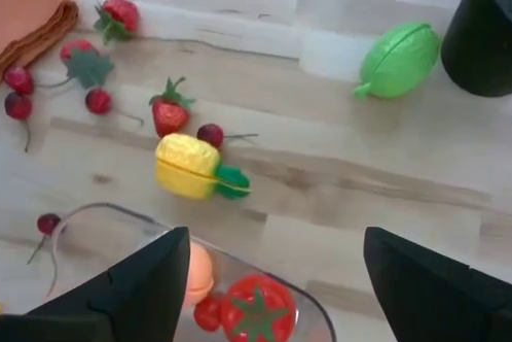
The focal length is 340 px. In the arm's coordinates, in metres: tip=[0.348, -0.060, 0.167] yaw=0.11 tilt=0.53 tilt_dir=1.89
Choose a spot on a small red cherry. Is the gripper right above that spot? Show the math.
Small red cherry: pixel (48, 219)
Spot straight below the gripper: (292, 239)
Error right in the image ≈ -0.206 m
Error up in the image ≈ 0.016 m
Image right, in the arm's axes = (cos(yaw), sin(yaw)) = (cos(0.11), sin(0.11)) = (0.994, 0.110)
Image up, in the arm's axes = (-sin(yaw), cos(yaw)) = (-0.110, 0.994)
Move = error right × image right + error up × image up = -0.206 × (0.994, 0.110) + 0.016 × (-0.110, 0.994) = (-0.207, -0.007) m
New position = tip + move = (0.348, -0.060) + (-0.207, -0.007) = (0.141, -0.067) m
Length of the move = √((-0.207)² + (-0.007)²) = 0.207 m
Lined up (within 0.02 m)? 0.207 ≥ 0.02, so no
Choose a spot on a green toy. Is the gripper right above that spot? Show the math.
Green toy: pixel (401, 58)
Spot straight below the gripper: (292, 239)
Error right in the image ≈ 0.085 m
Error up in the image ≈ 0.136 m
Image right, in the arm's axes = (cos(yaw), sin(yaw)) = (cos(0.11), sin(0.11)) = (0.994, 0.110)
Image up, in the arm's axes = (-sin(yaw), cos(yaw)) = (-0.110, 0.994)
Move = error right × image right + error up × image up = 0.085 × (0.994, 0.110) + 0.136 × (-0.110, 0.994) = (0.070, 0.145) m
New position = tip + move = (0.348, -0.060) + (0.070, 0.145) = (0.418, 0.085) m
Length of the move = √(0.070² + 0.145²) = 0.161 m
Lined up (within 0.02 m)? 0.161 ≥ 0.02, so no
